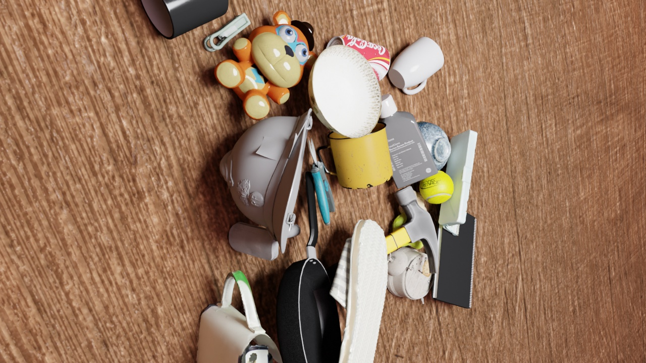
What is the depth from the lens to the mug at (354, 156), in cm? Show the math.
Edges: (319, 160), (388, 147)
True span across the line of sight ≈ 12.3 cm
Apparent span = √((388 - 319)² + (160 - 147)²) = 70 px
Focal length ≈ 460 px
Depth = focal length × true span / apparent span = 460 × 12.3 / 70 = 80.8 cm
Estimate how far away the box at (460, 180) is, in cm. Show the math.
Edges: (469, 130), (453, 235)
True span across the line of sight ≈ 22.1 cm
Apparent span = √((469 - 453)² + (235 - 130)²) = 106 px
Depth = focal length × true span / apparent span = 460 × 22.1 / 106 = 95.9 cm
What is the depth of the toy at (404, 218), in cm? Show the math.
Edges: (417, 193), (413, 248)
True span across the line of sight ≈ 11.2 cm
Apparent span = √((417 - 413)² + (248 - 193)²) = 55 px
Depth = focal length × true span / apparent span = 460 × 11.2 / 55 = 93.7 cm
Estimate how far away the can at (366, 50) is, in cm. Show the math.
Edges: (332, 37), (387, 72)
True span across the line of sight ≈ 11.3 cm
Apparent span = √((387 - 332)² + (72 - 37)²) = 65 px
Depth = focal length × true span / apparent span = 460 × 11.3 / 65 = 80.0 cm
